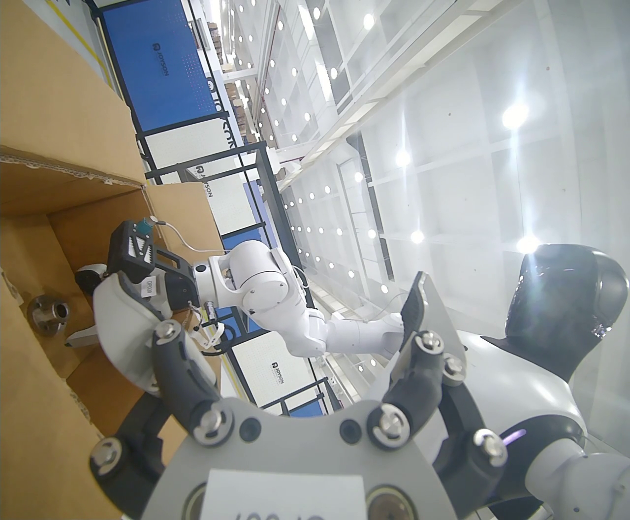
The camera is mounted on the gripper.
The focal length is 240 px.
Depth of the small grey flange @ <49, 312> from the viewer, in inches? Digits only.
11.0
How far does pixel <273, 345> lie from the point of view of this shot, in inches? Digits only.
130.3
Distance of pixel <170, 269> from the lens, in inches? Digits only.
11.1
Pixel <495, 158> or pixel <64, 220>: which one is farther away from the camera?
pixel <495, 158>
Based on this photo, what's the distance between the small grey flange @ <49, 312> and pixel <273, 345>, in inches? Digits only.
126.7
does pixel <531, 418> exceed 5.6 inches in distance from the camera
Answer yes or no.
yes
In three-dimensional space, how far apart are pixel <382, 17> and pixel <64, 220>, in inches? Digits only.
229.2
Any idea how far pixel <531, 418> is from pixel <495, 158>, in inches? Digits only.
180.9
